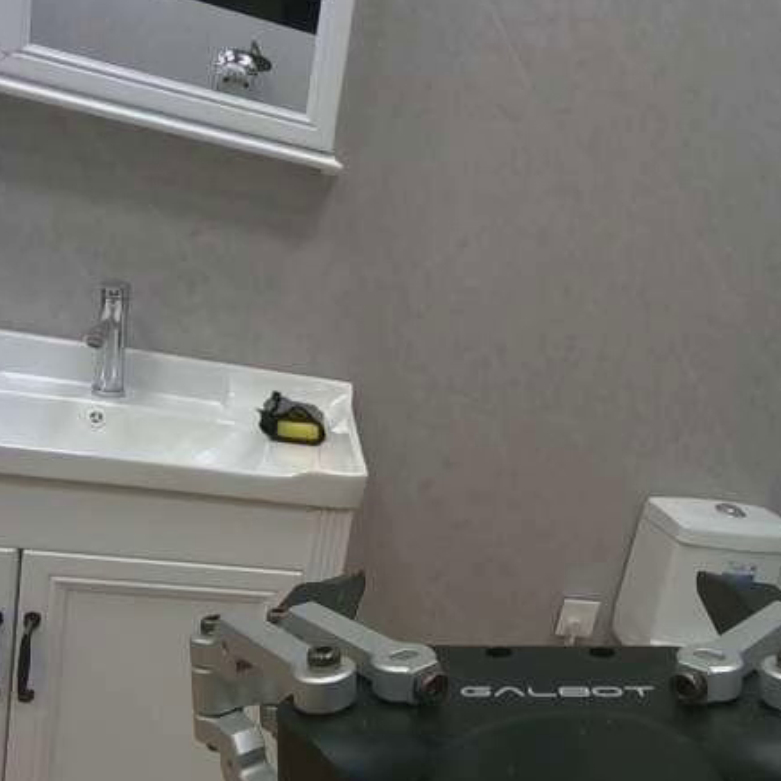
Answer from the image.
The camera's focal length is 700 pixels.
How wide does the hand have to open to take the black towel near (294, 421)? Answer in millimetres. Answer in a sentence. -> A grasp on the black towel near (294, 421) requires a jaw opening of about 73 millimetres.
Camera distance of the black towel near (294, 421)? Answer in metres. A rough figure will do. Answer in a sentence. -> The black towel near (294, 421) appears at a camera distance of 1.11 metres.
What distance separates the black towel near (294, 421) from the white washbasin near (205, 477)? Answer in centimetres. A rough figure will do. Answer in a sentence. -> The distance from the black towel near (294, 421) to the white washbasin near (205, 477) is 28 centimetres.
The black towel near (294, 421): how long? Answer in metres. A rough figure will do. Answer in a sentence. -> Lengthwise, the black towel near (294, 421) comes in at around 0.12 metres.
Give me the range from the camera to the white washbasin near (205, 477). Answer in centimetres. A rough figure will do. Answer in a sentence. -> The distance from the camera to the white washbasin near (205, 477) is 84 centimetres.
